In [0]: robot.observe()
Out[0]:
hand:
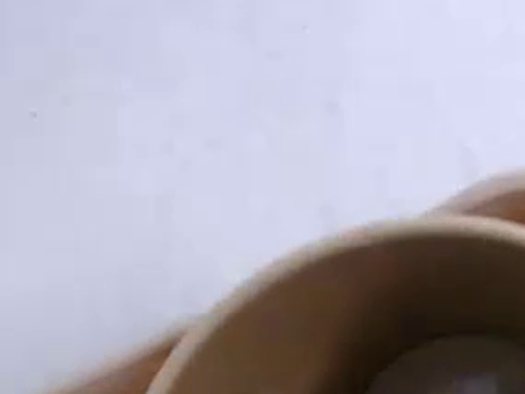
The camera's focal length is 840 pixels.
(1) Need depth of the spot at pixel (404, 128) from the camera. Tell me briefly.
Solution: It's roughly 23.8 centimeters from the lens.
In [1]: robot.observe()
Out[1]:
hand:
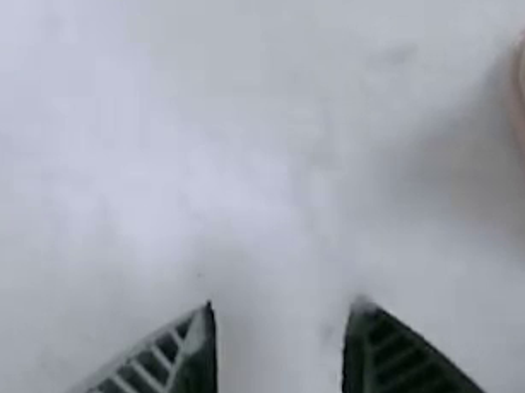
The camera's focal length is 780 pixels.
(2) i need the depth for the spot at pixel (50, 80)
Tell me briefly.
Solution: I'd say 19.6 centimeters.
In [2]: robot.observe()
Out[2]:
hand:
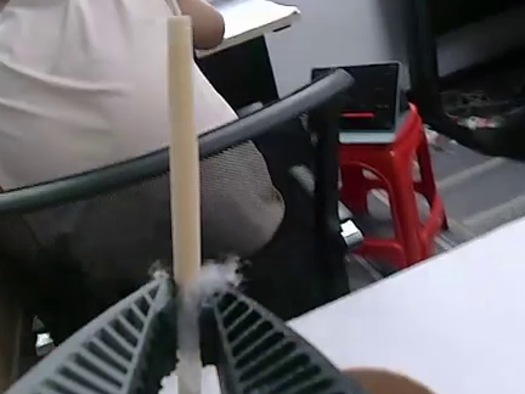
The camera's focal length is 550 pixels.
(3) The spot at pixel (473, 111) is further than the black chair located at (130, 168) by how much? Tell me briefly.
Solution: 170.0 centimeters more distance.
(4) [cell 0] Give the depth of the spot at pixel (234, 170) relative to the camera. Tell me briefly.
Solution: That's 24.4 centimeters.
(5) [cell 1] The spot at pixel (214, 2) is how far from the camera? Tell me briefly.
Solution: I'd say 19.6 centimeters.
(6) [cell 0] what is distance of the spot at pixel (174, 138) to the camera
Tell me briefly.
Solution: The spot at pixel (174, 138) sits about 24.8 centimeters away.
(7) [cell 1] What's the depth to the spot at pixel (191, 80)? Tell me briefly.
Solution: Roughly 19.3 centimeters.
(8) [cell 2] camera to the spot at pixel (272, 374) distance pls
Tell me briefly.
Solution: About 10.2 centimeters.
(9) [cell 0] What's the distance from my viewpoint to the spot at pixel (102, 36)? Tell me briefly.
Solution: About 25.5 centimeters from the camera.
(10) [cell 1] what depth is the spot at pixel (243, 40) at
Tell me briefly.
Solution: Maybe 19.3 centimeters.
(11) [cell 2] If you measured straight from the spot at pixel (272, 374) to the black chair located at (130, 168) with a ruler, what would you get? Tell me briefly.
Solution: That's roughly 50.5 centimeters.
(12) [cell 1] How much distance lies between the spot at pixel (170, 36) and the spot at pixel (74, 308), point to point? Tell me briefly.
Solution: The distance is about 7.1 centimeters.
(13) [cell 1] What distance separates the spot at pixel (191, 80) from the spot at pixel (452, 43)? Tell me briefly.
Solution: Best guess: 6.4 centimeters.
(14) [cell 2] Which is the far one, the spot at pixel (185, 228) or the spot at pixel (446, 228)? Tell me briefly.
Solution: The spot at pixel (446, 228).
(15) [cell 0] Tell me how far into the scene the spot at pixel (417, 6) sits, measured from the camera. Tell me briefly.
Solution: Depth: 24.3 centimeters.
